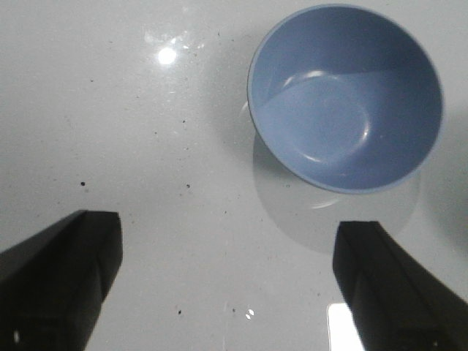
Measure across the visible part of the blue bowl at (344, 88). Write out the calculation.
Actual size: about 13.2 cm
Opposite edges: (248, 99), (442, 99)
Size in the image = 442 - 248 = 194 px
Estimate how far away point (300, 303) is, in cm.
26.1
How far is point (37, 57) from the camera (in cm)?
29.2
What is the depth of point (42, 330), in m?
0.07
